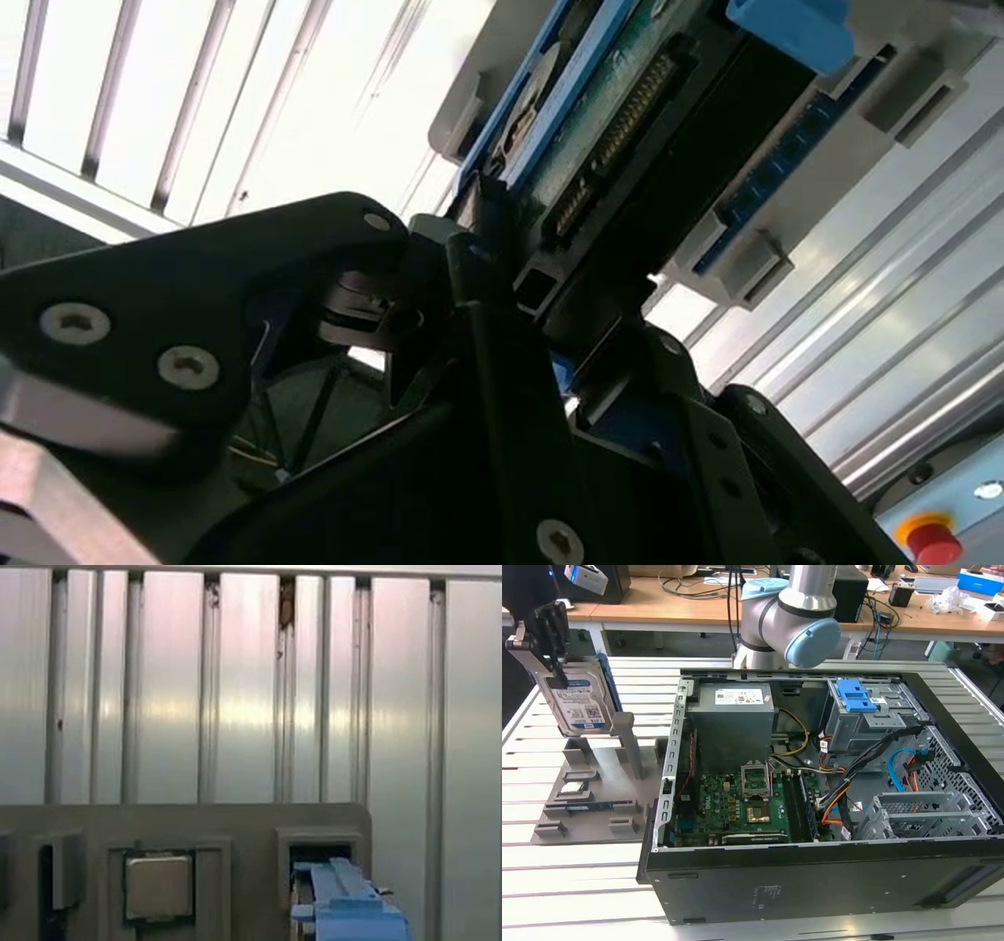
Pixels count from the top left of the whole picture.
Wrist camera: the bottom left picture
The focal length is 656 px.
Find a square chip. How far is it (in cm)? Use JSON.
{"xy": [158, 888], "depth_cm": 32.2}
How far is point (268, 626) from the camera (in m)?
0.345
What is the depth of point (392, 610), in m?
0.348
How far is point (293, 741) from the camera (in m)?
0.344
